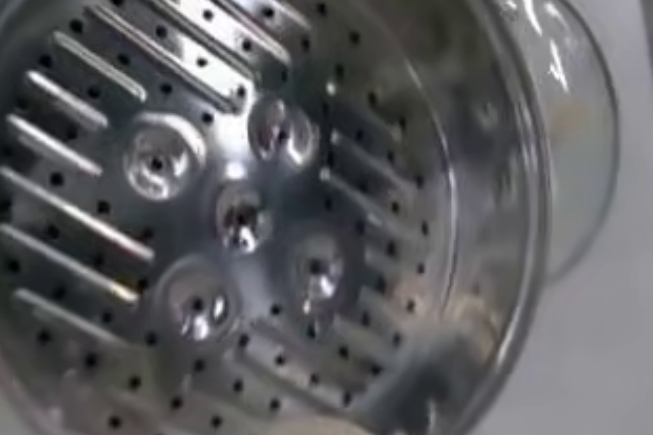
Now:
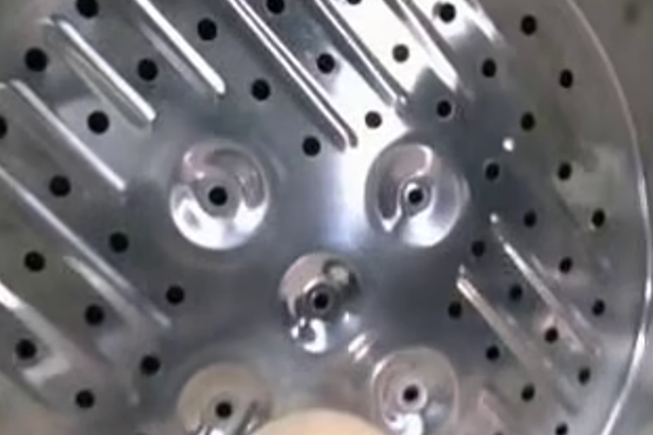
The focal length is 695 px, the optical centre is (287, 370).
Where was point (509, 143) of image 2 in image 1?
[331, 87]
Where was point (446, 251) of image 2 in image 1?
[310, 166]
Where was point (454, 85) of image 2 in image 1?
[286, 58]
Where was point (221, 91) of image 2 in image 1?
[142, 95]
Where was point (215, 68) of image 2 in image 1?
[135, 81]
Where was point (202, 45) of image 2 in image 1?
[123, 68]
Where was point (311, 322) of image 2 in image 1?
[240, 233]
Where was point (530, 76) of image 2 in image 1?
[332, 42]
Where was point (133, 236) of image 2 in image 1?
[111, 201]
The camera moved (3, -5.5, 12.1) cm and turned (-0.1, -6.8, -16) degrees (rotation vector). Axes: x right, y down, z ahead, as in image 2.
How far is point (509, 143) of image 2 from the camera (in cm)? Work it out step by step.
Same point in image 1: (331, 87)
Lens distortion: small
With the camera's turn undone = (331, 87) rotated by (0.1, 6.8, 16) degrees = (493, 115)
Parallax in y = 115 - 143 = -28 px
Pixels from centre = 115 - 370 = -255 px
Depth = (focal length × move down - pixels from centre × move ahead) / parallax = (695 × (-5.5) - (-255) × 12.1) / (-28) = (-3822.5 - (-3085.5)) / (-28) = -737 / (-28) = 26.3 cm
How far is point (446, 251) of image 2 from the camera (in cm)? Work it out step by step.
Same point in image 1: (310, 166)
Lens distortion: small
With the camera's turn undone = (310, 166) rotated by (0.1, 6.8, 16) degrees = (449, 188)
Parallax in y = 188 - 251 = -63 px
Pixels from centre = 188 - 370 = -182 px
Depth = (focal length × move down - pixels from centre × move ahead) / parallax = (695 × (-5.5) - (-182) × 12.1) / (-63) = (-3822.5 - (-2202.2)) / (-63) = -1620.3 / (-63) = 25.7 cm
